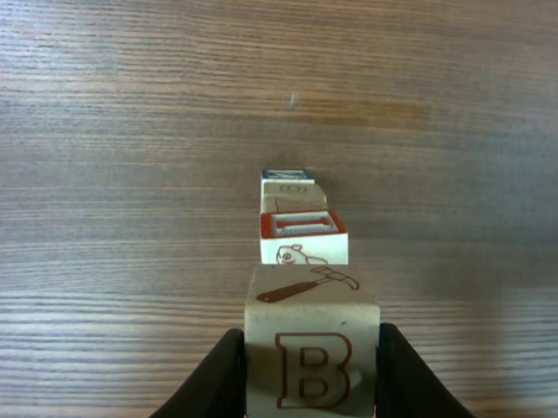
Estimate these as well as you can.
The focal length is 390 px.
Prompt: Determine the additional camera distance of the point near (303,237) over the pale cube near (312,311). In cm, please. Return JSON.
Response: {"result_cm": 4.1}

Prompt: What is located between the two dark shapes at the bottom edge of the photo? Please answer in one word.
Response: Block

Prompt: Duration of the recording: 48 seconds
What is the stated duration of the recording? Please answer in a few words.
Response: 48 seconds

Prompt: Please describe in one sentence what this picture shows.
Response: Black gripper fingers hold a pale block marked with the letter B, with other printed blocks visible beyond it against a brown wood-grain surface.

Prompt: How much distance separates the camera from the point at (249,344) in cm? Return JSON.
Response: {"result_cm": 8.8}

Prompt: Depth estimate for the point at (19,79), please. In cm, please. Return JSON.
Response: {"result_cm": 22.1}

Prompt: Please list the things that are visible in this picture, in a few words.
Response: Printed blocks, black gripper fingers, wooden surface

